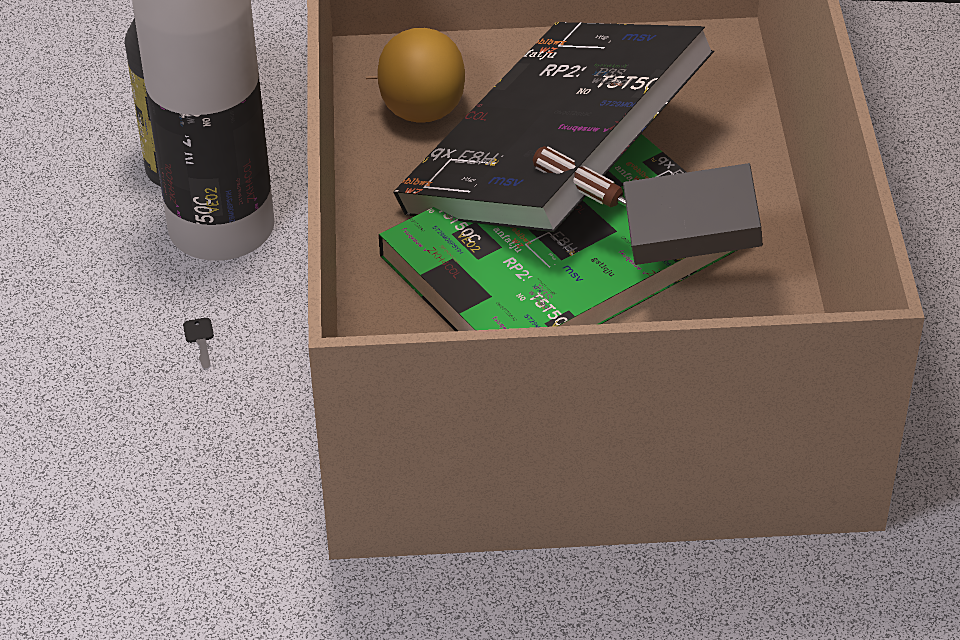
Q1. dist the box at [692, 214] to point [175, 490] in meters?
A1. 0.44

Q2. camera to the key at [200, 337] distance pls
In meters, please.
A2. 1.75

Q3. I'd like the distance from the camera to the box at [692, 214]. In meters, please.
A3. 1.71

Q4. is the book at [561, 110] closer than 2.6 m to the camera
A4. yes

Q5. The screwdriver at [582, 177] — depth in meters?
A5. 1.75

Q6. For this image, determine the depth of point [763, 467]. In meters, please.
A6. 1.56

Q7. What is the distance between the key at [200, 337] and the book at [561, 110], measured point to point in meters?
A7. 0.35

Q8. Which sits closer to the camera, point [915, 260] or point [770, 362], in this frame?
A8. point [770, 362]

